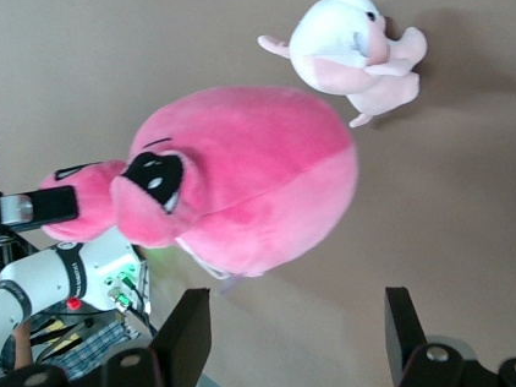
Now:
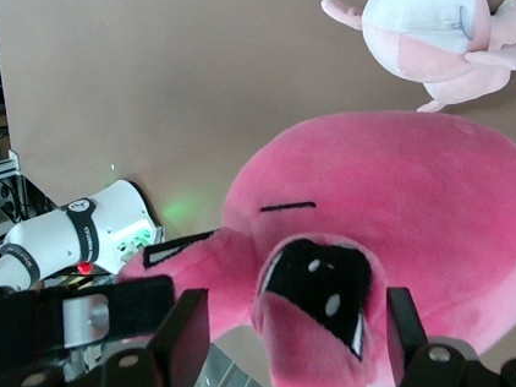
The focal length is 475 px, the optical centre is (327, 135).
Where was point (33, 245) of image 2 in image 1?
[25, 280]
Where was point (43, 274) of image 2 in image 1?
[34, 309]
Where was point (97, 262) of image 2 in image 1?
[85, 298]
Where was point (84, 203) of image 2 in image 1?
[72, 242]
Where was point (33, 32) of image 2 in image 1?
[22, 91]
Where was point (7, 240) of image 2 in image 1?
[0, 278]
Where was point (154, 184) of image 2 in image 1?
hidden
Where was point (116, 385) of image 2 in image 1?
on the gripper
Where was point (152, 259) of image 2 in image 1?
moved
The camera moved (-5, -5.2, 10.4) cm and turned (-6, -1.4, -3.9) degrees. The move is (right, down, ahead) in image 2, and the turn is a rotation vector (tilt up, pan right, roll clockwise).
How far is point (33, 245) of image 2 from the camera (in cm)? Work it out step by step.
Same point in image 1: (25, 280)
Lens distortion: small
Corrected for the turn = (25, 280) rotated by (6, 1.4, 3.9) degrees = (41, 206)
Parallax in y = 206 - 245 = -39 px
Pixels from centre = 206 - 135 = 71 px
Depth = (focal length · move down - pixels from centre · move ahead) / parallax = (475 · (-5.2) - 71 · 10.4) / (-39) = (-2470 - 738.4) / (-39) = -3208.4 / (-39) = 82.3 cm
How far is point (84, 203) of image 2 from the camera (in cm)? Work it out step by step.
Same point in image 1: (72, 242)
Lens distortion: small
Corrected for the turn = (72, 242) rotated by (6, 1.4, 3.9) degrees = (86, 173)
Parallax in y = 173 - 203 = -30 px
Pixels from centre = 173 - 135 = 38 px
Depth = (focal length · move down - pixels from centre · move ahead) / parallax = (475 · (-5.2) - 38 · 10.4) / (-30) = (-2470 - 395.2) / (-30) = -2865.2 / (-30) = 95.5 cm
